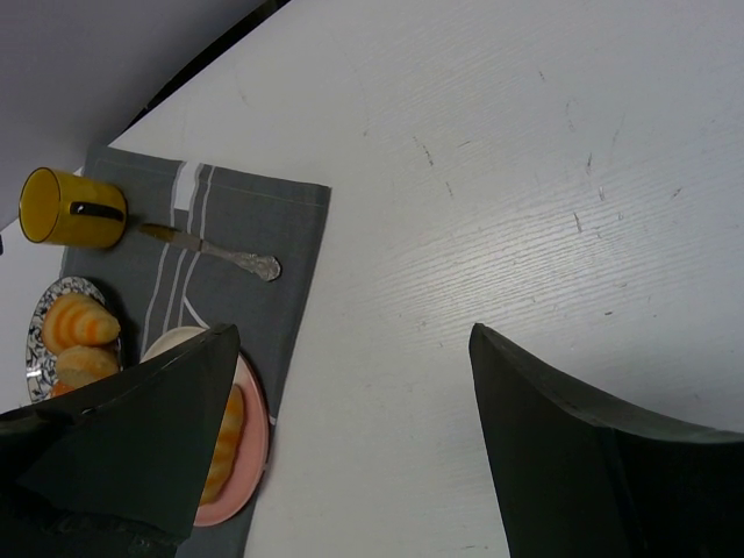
### Suppose a fan blew on the yellow mug from the side that faces the centre of the picture. Which way would it get pushed, right or left?
left

### To hold on to the yellow mug with a single half-width crop, which side should I cut away, left or right?
right

